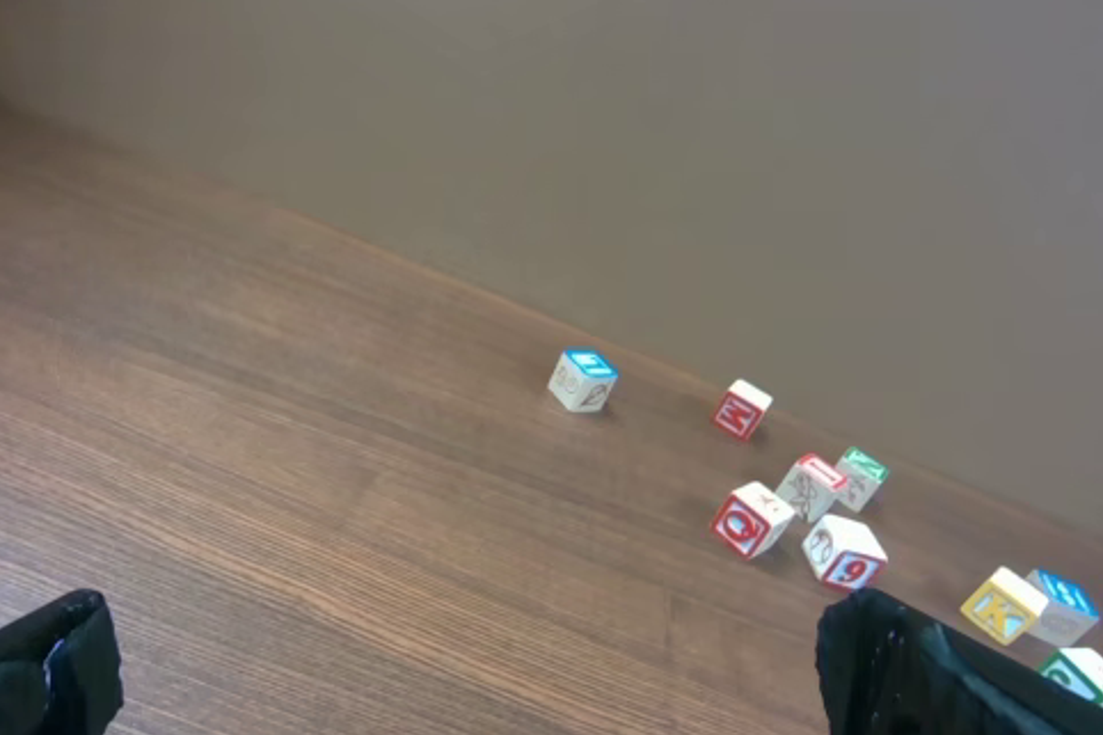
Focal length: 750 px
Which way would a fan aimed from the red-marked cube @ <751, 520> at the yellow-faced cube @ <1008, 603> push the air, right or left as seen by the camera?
right
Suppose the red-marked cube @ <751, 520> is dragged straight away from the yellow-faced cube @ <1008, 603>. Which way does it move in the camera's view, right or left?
left
